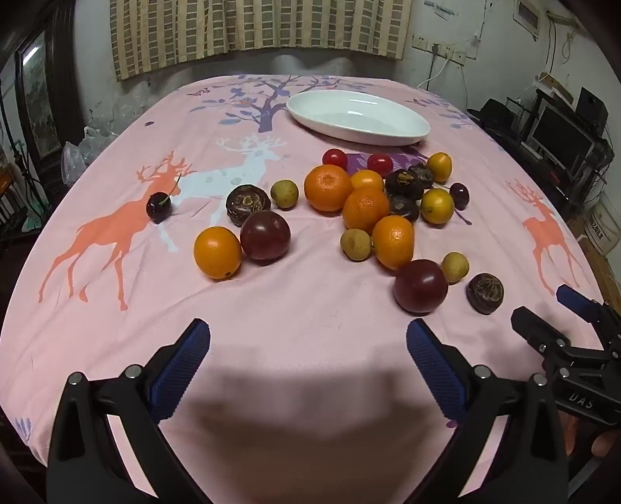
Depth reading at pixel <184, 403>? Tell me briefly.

115 mm, roughly.

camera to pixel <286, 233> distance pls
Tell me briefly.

180 mm or so.

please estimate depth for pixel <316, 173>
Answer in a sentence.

I'd say 214 mm.

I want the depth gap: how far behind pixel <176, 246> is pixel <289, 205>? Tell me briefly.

Estimated 37 mm.

